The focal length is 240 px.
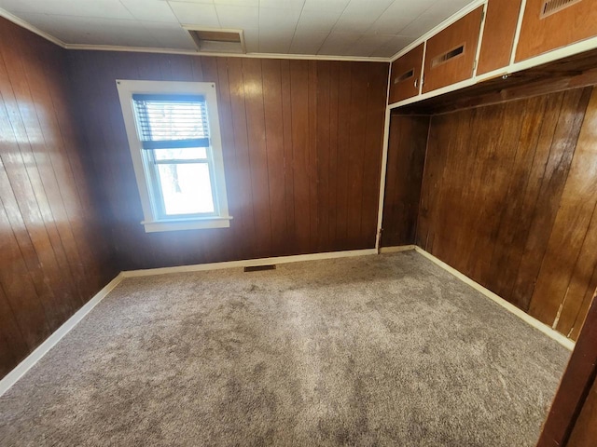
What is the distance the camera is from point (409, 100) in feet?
7.70

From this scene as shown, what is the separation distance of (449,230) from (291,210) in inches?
71.0

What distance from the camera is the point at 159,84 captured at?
7.70 ft

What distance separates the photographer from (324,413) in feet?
4.28

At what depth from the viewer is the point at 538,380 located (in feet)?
4.78

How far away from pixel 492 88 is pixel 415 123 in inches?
39.3

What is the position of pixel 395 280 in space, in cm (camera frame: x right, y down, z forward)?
(103, 61, 258)

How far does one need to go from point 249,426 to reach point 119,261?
2341 mm

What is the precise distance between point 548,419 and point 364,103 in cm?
283

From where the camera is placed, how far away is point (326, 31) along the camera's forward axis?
2.01 m

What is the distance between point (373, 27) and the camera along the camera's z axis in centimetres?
196

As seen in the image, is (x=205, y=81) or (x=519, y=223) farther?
(x=205, y=81)

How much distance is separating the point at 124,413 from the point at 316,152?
2640 mm

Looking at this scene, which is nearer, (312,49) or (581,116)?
(581,116)

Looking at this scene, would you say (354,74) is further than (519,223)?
Yes

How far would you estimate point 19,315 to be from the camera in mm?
1608

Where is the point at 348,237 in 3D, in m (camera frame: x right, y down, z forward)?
(0.65, 0.18, 3.16)

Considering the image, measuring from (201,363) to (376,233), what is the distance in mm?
2441

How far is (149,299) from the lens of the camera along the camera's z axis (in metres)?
2.36

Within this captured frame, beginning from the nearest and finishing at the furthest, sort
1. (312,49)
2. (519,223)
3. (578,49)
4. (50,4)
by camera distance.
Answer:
(578,49) < (50,4) < (519,223) < (312,49)

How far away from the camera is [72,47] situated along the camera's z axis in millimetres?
2174

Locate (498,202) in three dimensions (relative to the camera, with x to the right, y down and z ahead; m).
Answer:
(1.79, -0.19, 2.18)

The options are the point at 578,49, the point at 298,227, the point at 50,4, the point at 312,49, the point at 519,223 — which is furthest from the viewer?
the point at 298,227
